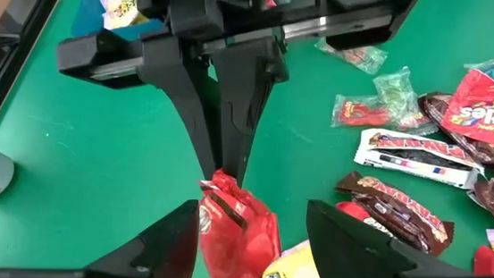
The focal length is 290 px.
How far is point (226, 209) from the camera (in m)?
0.122
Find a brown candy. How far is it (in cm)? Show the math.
Position in the image: (397, 211)
Endpoints: (385, 227), (405, 194)
Apparent span = √((405 − 385)² + (227 − 194)²) = 39 px
True span ≈ 3.2 cm
Depth = focal length × true span / apparent span = 290 × 3.2 / 39 = 23.8 cm
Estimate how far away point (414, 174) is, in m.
0.264
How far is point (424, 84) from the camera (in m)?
0.309
